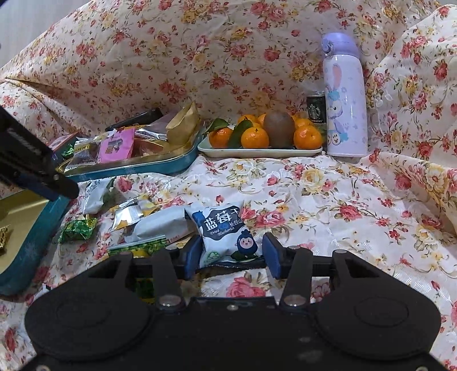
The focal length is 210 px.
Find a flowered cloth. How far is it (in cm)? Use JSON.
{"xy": [328, 200], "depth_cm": 20.5}
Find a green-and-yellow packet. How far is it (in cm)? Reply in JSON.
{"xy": [137, 247], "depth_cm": 14.1}
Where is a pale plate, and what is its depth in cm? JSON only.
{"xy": [257, 151], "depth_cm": 29.0}
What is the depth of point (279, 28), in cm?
27.5
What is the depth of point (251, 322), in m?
0.049
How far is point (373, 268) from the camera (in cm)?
6.8
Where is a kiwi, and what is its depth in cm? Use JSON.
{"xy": [278, 127], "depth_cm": 30.2}
